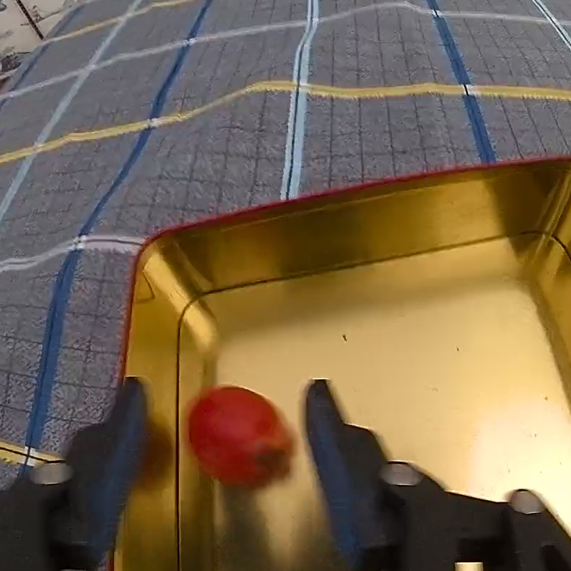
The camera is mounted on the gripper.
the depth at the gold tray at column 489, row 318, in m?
0.146 m
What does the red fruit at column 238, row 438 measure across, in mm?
29 mm
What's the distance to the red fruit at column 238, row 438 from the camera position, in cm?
12.7 cm
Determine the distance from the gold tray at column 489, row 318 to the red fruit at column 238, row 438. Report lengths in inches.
4.1 in
